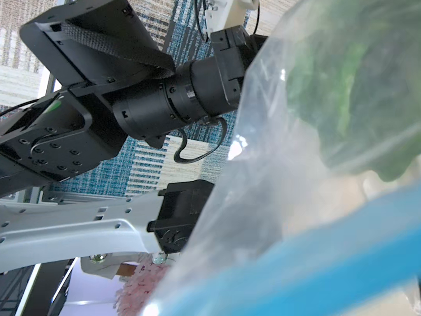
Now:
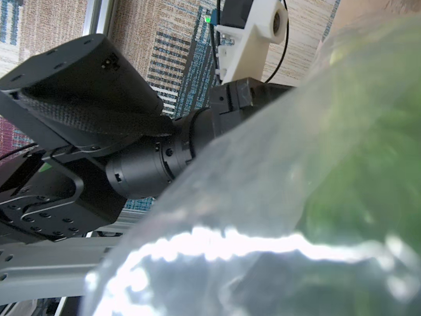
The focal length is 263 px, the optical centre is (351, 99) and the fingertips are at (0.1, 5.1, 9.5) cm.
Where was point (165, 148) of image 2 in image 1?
[169, 86]
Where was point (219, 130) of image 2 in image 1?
[221, 62]
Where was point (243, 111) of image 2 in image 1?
[239, 49]
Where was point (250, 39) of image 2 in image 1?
[233, 3]
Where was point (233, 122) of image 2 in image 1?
[232, 56]
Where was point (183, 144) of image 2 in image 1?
[185, 86]
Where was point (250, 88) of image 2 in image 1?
[243, 32]
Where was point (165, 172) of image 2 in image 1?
[169, 108]
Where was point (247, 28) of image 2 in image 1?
out of view
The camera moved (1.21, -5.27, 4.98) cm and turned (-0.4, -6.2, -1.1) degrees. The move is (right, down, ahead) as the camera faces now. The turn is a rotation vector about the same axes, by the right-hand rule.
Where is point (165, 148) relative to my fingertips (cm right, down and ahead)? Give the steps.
Match in image 1: (169, 86)
Lens distortion: small
Corrected for the turn = (169, 86) rotated by (0.4, 6.2, 1.1) degrees = (209, 82)
Disparity in y = 82 - 148 = -66 px
Pixels from centre = 82 - 99 = -17 px
Depth = (focal length · move down - pixels from centre · move ahead) / disparity = (263 · (-5.27) - (-17) · 4.98) / (-66) = (-1386.01 - (-84.66)) / (-66) = -1301.35 / (-66) = 19.7 cm
Right of the camera ≈ -14.0 cm
Down from the camera ≈ 3.5 cm
Offset = (right, down, depth) - fingertips = (-14.0, 3.5, 19.7) - (0.1, 5.1, 9.5) = (-14.1, -1.6, 10.2) cm
Is that point where the fingertips would close? no
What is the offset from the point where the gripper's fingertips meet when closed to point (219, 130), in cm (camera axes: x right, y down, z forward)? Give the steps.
Match in image 1: (221, 62)
Lens distortion: small
Corrected for the turn = (221, 62) rotated by (0.4, 6.2, 1.1) degrees = (255, 60)
Disparity in y = 60 - 130 = -70 px
Pixels from centre = 60 - 99 = -39 px
Depth = (focal length · move down - pixels from centre · move ahead) / disparity = (263 · (-5.27) - (-39) · 4.98) / (-70) = (-1386.01 - (-194.22)) / (-70) = -1191.79 / (-70) = 17.0 cm
Right of the camera = (x - centre x) · depth / focal length = (219 - 351) · 17.0 / 263 = -8.5 cm
Down from the camera = (y - centre y) · depth / focal length = (130 - 99) · 17.0 / 263 = 2.0 cm
Offset = (right, down, depth) - fingertips = (-8.5, 2.0, 17.0) - (0.1, 5.1, 9.5) = (-8.6, -3.1, 7.5) cm
Is that point where the fingertips would close? no
